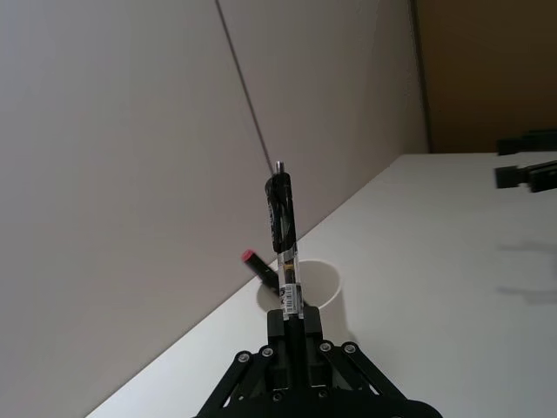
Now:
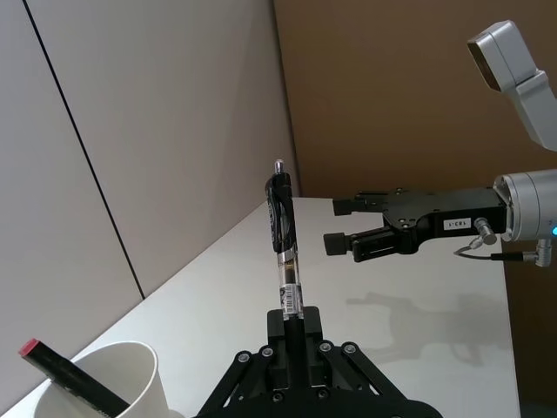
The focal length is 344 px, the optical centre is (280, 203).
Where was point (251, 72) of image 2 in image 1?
[382, 25]
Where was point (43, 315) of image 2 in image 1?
[227, 246]
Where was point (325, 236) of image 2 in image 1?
[497, 169]
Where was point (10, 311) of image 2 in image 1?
[207, 239]
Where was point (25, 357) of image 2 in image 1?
[245, 262]
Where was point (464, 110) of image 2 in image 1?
out of view
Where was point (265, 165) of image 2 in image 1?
[395, 120]
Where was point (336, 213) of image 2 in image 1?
[501, 153]
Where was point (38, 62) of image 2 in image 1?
[218, 37]
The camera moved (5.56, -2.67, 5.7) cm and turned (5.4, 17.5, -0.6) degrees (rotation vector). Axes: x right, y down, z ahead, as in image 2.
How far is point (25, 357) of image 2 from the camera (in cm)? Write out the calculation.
Match in image 1: (245, 262)
Lens distortion: small
Without the rotation = (245, 262) rotated by (-5.4, -17.5, 0.6) degrees = (129, 302)
Parallax in x = 129 − 25 = 104 px
Pixels from centre = 129 − 280 = -151 px
Depth = (focal length × move right − pixels from centre × move ahead) / parallax = (344 × 5.56 − (-151) × 5.7) / 104 = (1912.64 − (-860.7)) / 104 = 2773.34 / 104 = 26.7 cm
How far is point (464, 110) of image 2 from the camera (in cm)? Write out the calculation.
Match in image 1: out of view, so can't triangulate
Estimated depth ≈ 72.0 cm
